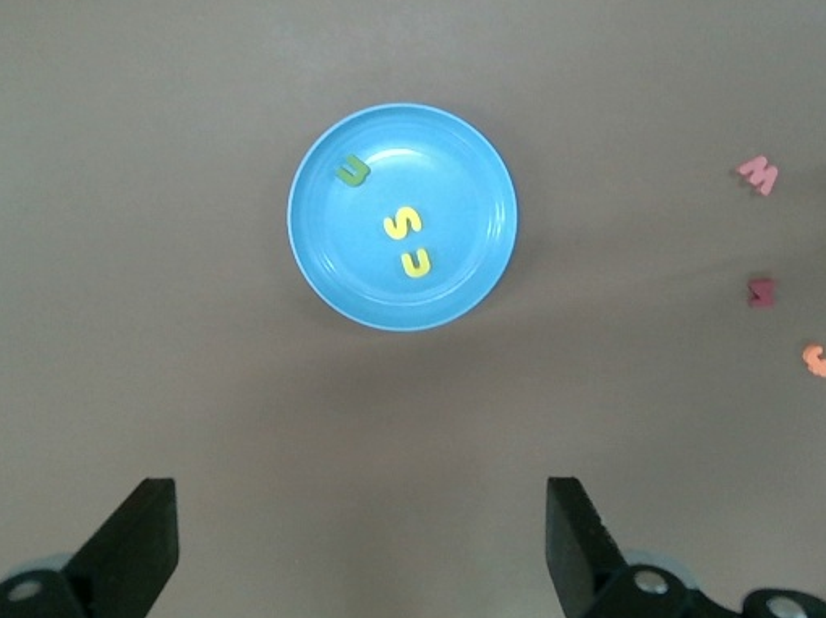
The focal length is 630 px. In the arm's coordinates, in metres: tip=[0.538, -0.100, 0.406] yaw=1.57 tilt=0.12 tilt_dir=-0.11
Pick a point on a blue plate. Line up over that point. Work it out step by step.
Blue plate: pixel (404, 203)
Where the gripper would land: (397, 231)
Offset right in the picture ≈ 0.006 m
Offset up in the picture ≈ 0.024 m
Picture right, in the arm's axes = (cos(yaw), sin(yaw)) = (cos(1.57), sin(1.57)) = (0.001, 1.000)
Picture up, in the arm's axes = (-sin(yaw), cos(yaw)) = (-1.000, 0.001)
Move = offset right × picture right + offset up × picture up = 0.006 × (0.001, 1.000) + 0.024 × (-1.000, 0.001) = (-0.024, 0.006) m
Goal = tip + move = (0.538, -0.100) + (-0.024, 0.006) = (0.514, -0.094) m
Distance to move = √((-0.024)² + 0.006²) = 0.025 m
Lined up before moving (within 0.02 m)? 0.025 ≥ 0.02, so no
